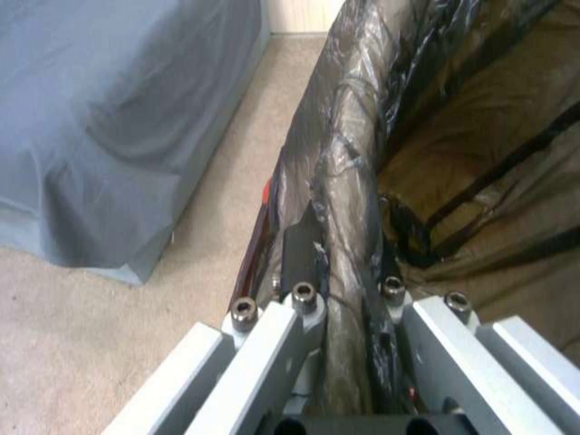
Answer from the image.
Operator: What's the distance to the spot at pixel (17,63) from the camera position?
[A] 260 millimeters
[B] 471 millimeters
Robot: B
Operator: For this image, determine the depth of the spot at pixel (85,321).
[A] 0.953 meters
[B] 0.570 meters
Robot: B
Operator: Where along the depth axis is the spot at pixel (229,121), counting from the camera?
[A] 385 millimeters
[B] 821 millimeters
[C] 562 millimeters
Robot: B
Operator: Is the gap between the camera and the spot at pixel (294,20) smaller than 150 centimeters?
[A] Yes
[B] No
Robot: A
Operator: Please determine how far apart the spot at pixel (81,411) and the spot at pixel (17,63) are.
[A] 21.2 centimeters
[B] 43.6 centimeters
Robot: B
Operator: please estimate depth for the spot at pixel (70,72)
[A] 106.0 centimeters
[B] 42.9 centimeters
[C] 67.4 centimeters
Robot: B
